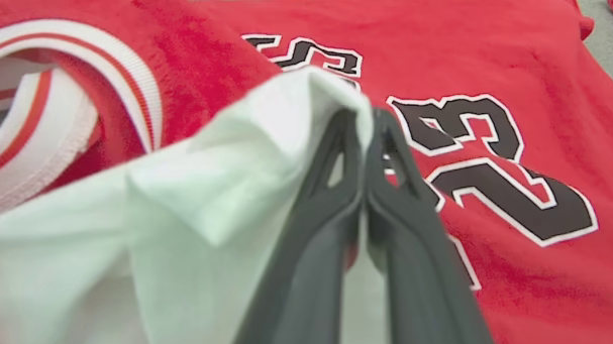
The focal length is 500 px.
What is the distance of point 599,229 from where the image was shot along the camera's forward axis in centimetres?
22.8

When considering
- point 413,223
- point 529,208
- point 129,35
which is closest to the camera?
point 413,223

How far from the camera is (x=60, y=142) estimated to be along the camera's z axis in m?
0.155

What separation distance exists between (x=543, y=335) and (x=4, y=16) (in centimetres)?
22.8

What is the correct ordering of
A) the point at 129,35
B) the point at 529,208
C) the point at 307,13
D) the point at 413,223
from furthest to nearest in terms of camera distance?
the point at 307,13 > the point at 529,208 > the point at 129,35 > the point at 413,223

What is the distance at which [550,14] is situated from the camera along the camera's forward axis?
307mm

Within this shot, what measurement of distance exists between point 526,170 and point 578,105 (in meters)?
0.080

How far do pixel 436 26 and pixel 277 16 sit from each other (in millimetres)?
102

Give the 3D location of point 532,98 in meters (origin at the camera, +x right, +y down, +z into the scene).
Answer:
(0.131, -0.042, 0.273)

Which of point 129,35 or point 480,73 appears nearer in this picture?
point 129,35

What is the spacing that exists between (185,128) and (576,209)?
0.588 ft

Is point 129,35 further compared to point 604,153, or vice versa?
point 604,153

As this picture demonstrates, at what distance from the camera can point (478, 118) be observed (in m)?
0.251

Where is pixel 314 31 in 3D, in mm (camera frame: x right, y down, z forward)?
(4, -73, 249)

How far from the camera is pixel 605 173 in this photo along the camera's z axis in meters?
0.264

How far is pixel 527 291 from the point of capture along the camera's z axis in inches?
8.06

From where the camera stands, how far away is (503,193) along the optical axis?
222mm

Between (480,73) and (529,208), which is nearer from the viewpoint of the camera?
(529,208)

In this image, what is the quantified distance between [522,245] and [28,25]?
205 mm

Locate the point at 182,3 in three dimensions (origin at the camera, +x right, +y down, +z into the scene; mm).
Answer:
(-51, -69, 197)

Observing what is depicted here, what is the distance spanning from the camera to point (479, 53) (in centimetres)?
28.3

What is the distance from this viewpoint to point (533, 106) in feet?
0.890
